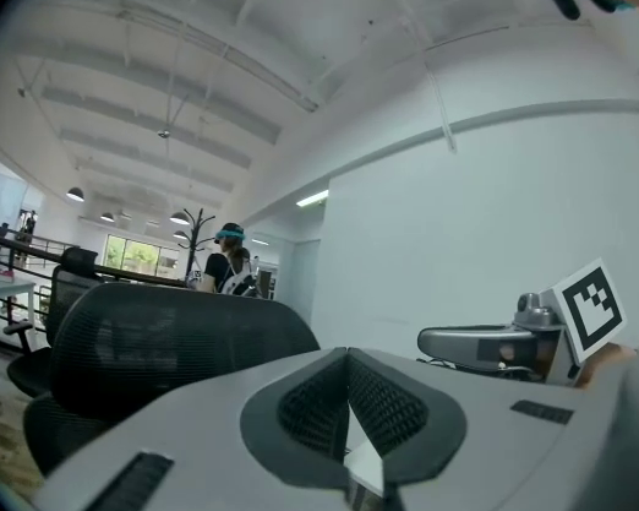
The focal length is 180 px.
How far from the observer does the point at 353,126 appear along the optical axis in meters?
1.445

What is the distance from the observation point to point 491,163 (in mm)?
618

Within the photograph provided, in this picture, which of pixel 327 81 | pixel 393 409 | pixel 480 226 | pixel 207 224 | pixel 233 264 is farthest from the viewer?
pixel 207 224

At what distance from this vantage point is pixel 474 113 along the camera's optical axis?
25.66 inches

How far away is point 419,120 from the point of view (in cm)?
92.7

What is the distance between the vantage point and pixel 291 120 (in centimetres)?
269.5

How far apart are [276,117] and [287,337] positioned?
137.73 inches

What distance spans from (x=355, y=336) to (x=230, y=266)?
3.354 ft

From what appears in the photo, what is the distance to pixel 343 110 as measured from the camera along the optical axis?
5.366ft

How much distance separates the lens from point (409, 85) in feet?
3.385

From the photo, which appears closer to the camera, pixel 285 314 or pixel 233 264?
pixel 285 314

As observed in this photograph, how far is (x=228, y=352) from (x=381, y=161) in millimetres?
1364

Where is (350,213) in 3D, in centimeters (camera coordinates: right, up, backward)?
(22.1, 30.2, -130.2)

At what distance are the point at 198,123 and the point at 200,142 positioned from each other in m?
0.586

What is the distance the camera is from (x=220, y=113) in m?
2.466

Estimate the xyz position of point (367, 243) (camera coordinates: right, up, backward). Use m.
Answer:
(0.302, 0.077, -1.132)

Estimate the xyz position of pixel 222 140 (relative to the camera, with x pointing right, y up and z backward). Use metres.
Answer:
(-2.072, 2.342, -3.341)

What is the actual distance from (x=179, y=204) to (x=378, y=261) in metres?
6.362

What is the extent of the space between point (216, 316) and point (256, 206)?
295.7cm

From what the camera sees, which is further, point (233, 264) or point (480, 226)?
point (233, 264)

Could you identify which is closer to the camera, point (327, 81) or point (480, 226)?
point (480, 226)

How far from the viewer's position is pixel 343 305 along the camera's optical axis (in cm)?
118.2

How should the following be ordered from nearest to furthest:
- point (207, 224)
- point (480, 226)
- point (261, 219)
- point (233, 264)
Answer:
point (480, 226) → point (233, 264) → point (261, 219) → point (207, 224)
